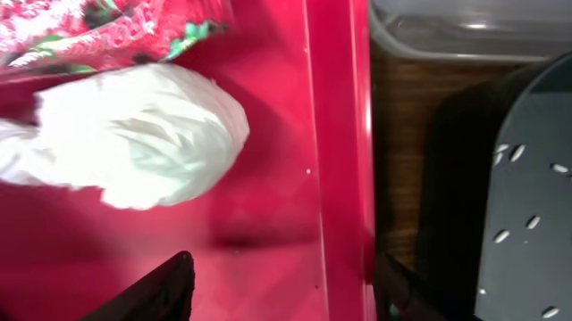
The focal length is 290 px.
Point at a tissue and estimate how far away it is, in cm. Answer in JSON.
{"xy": [134, 146], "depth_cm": 7.2}
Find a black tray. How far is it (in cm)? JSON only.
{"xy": [527, 197], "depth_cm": 11.7}
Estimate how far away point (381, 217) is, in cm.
11.4
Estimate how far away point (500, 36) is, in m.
0.104
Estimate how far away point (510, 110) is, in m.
0.077
